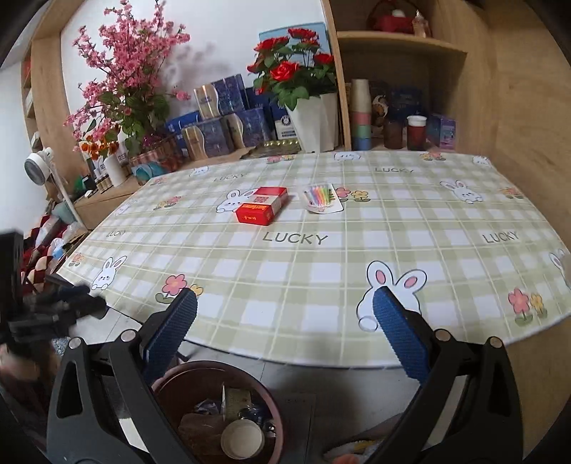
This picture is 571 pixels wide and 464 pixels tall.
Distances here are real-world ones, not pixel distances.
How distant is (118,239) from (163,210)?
0.143 meters

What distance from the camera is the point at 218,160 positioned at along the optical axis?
85.8cm

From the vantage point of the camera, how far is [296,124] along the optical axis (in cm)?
64.4

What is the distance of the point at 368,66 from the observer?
685 mm

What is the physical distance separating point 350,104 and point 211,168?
487mm

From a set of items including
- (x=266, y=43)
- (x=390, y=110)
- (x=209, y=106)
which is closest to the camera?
(x=266, y=43)

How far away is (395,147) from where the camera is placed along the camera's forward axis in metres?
0.639

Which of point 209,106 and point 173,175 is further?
point 209,106

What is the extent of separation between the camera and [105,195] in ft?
3.306

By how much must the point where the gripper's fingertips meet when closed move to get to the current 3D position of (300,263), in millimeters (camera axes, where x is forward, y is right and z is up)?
(148, 17, -8)

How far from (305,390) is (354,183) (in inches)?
14.87

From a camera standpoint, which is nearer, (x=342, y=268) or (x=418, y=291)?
(x=418, y=291)

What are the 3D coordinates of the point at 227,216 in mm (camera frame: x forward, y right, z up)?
(405, -111, 24)

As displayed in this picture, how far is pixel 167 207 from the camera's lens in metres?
0.496

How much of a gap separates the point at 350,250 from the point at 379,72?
0.852 metres

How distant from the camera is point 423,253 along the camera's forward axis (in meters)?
0.247

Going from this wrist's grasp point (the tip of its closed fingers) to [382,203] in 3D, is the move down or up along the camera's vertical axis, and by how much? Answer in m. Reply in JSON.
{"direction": "up", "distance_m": 0.080}

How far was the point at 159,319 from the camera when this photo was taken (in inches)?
2.99

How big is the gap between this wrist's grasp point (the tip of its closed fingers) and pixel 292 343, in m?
0.098

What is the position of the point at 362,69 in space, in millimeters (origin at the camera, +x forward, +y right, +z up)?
(702, 317, 667)

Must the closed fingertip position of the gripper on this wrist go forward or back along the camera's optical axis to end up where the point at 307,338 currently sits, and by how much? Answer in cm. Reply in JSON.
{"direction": "forward", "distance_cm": 6.5}

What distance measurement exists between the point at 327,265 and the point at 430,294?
132mm

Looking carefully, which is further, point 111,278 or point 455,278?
point 111,278

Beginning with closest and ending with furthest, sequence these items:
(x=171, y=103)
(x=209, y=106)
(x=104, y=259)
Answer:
(x=104, y=259), (x=209, y=106), (x=171, y=103)

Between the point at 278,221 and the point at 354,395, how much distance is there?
27.8 centimetres

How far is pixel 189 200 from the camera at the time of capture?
0.507 metres

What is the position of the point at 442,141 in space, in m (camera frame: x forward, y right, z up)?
(0.593, 0.559, 0.313)
